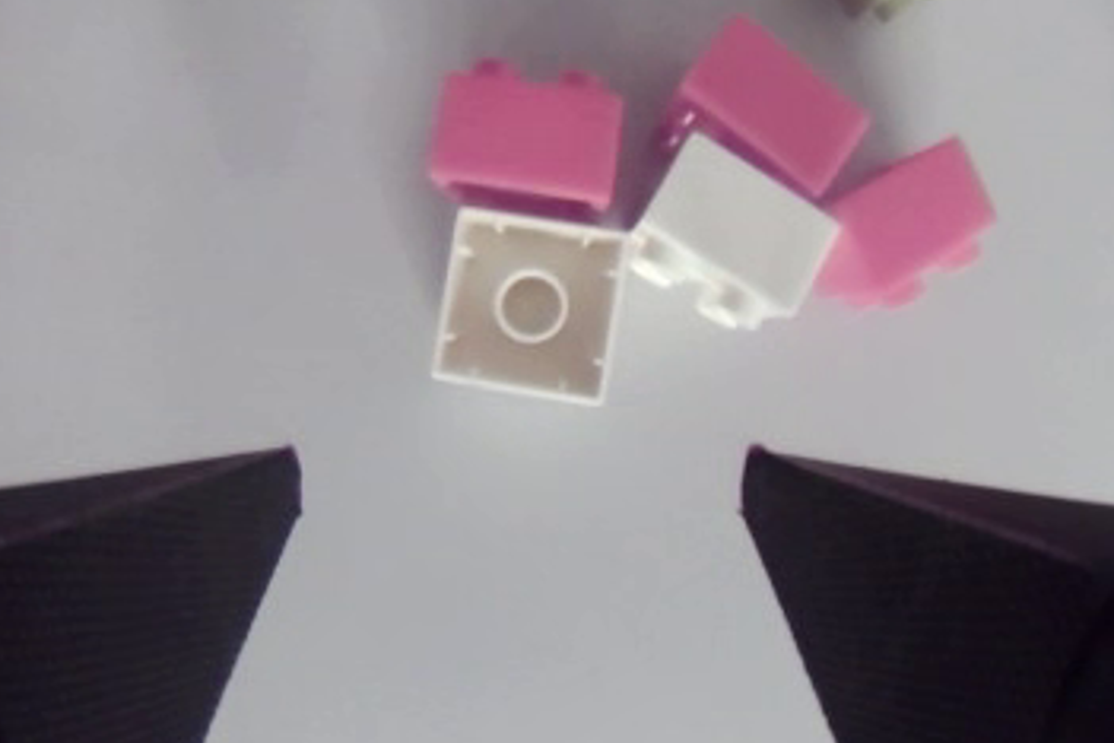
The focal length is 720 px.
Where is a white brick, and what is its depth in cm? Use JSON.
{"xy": [531, 309], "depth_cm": 13.2}
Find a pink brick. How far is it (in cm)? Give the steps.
Position in the image: (522, 128)
Opposite edges: (434, 127), (616, 153)
Span in pixels = sqrt((616 - 434)^2 + (153 - 127)^2) = 184 px
Actual span: about 3.2 cm
Distance = focal length * actual span / span in pixels = 720 * 3.2 / 184 = 12.5 cm
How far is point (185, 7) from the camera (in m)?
0.159
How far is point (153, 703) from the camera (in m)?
0.063
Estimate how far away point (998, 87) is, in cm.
15.1
